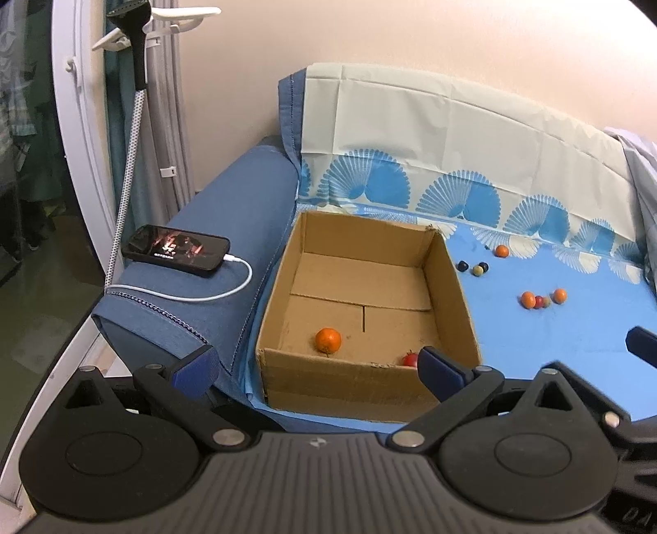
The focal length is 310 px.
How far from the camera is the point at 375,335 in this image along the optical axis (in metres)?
0.496

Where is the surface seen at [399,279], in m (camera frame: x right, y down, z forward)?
(0.160, 0.009, 0.607)

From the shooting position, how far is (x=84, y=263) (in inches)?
38.60

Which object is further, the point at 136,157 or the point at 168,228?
the point at 136,157

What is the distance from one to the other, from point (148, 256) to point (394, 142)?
67.2cm

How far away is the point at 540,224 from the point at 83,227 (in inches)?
63.27

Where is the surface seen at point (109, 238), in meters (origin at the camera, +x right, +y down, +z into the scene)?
(-0.820, -0.140, 0.975)

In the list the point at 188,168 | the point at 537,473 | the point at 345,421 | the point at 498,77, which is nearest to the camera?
the point at 537,473

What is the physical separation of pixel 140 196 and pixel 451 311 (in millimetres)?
891

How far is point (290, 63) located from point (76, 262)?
44.20 inches

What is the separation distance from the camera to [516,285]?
2.119 ft

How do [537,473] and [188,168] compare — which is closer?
[537,473]

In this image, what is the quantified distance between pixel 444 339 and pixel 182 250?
429 mm

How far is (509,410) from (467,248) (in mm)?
757

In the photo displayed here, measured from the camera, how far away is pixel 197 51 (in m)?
0.795

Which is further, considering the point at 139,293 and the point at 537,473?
the point at 139,293

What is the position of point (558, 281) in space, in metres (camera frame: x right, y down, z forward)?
(0.664, 0.018, 0.662)

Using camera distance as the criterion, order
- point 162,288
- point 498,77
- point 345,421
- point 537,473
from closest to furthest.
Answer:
point 537,473 < point 162,288 < point 345,421 < point 498,77

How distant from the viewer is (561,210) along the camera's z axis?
75.2 cm

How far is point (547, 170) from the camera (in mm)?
716

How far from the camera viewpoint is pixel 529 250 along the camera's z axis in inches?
29.92

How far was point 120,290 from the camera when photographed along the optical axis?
0.337 metres

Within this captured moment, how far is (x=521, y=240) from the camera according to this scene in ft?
2.609
